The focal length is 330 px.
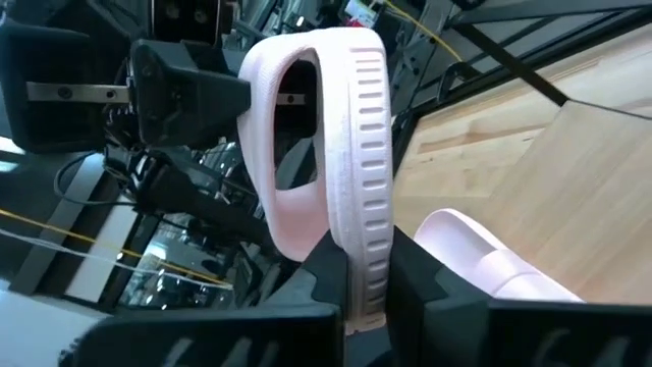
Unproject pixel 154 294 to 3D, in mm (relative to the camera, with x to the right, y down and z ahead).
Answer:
(-1692, 1047, 3104)

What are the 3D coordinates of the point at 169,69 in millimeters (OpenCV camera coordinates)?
(-78, -54, 157)

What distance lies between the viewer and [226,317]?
3.4cm

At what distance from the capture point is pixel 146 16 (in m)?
0.20

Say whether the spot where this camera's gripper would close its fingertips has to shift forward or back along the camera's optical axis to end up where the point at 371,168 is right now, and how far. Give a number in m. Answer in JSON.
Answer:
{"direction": "back", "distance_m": 0.022}

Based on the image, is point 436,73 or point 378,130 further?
point 436,73

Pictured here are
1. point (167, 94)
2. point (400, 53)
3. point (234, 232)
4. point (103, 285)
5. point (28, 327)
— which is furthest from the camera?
point (400, 53)

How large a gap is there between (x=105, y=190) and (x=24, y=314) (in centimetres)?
111.3

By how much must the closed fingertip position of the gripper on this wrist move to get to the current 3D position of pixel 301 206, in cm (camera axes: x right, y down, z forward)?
(-2.6, -0.7, 5.3)

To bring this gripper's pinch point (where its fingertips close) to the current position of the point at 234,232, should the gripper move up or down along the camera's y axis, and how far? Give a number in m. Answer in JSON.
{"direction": "down", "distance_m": 0.071}

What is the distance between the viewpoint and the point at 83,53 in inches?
6.99

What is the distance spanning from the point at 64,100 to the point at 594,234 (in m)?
0.35

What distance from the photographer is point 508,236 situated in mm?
296

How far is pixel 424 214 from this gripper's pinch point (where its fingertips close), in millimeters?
436

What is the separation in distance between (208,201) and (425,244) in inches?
15.65

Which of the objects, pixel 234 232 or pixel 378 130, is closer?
pixel 378 130

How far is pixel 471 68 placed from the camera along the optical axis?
1.880 feet

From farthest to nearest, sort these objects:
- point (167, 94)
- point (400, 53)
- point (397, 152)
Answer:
1. point (400, 53)
2. point (397, 152)
3. point (167, 94)

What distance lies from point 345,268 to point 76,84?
193mm

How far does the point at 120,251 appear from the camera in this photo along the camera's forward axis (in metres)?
3.01

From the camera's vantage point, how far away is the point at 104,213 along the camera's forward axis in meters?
2.97

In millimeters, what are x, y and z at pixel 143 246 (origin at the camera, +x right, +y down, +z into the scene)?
(-1792, 591, 3096)

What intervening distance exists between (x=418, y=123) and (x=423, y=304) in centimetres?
67.7

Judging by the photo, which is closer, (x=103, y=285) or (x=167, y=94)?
(x=167, y=94)

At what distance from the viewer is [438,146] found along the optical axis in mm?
580

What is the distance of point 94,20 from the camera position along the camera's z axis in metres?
0.18

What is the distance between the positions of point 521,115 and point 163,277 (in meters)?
3.42
